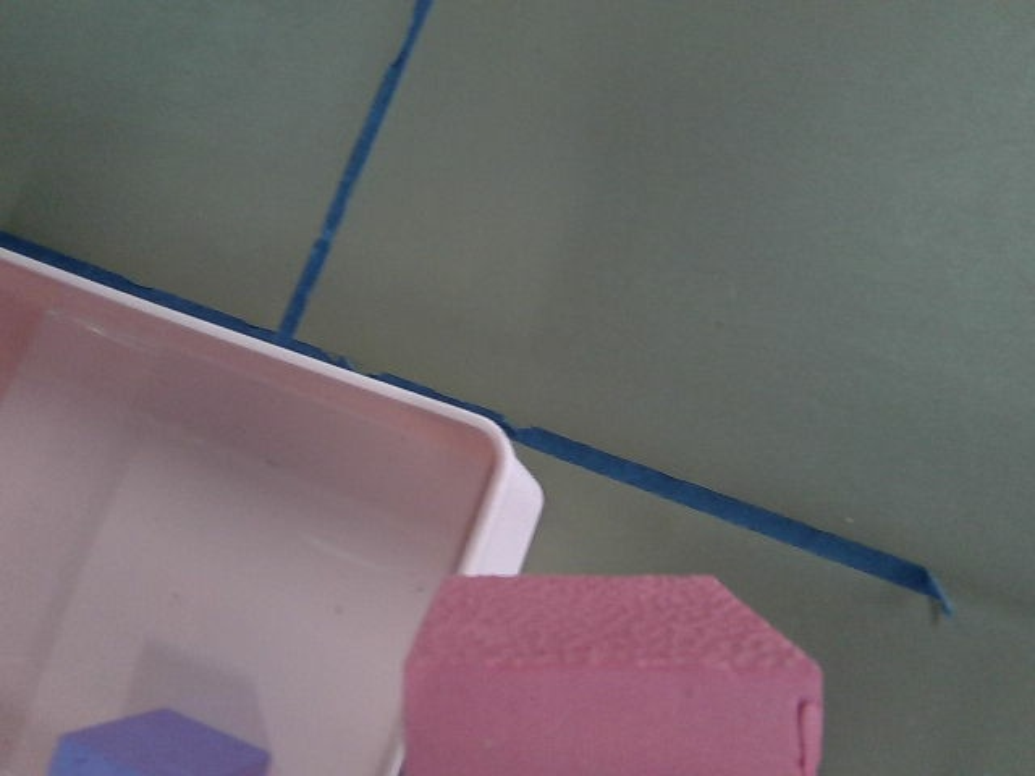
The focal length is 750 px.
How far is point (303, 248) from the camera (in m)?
0.392
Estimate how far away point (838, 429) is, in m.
0.310
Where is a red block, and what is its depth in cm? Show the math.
Location: (615, 681)
Opposite edges: (406, 675), (820, 675)
Size in pixels = 820 − 406 = 414 px
Real size ≈ 4.2 cm
Depth = focal length × real size / size in pixels = 750 × 4.2 / 414 = 7.6 cm
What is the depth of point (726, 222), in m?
0.340
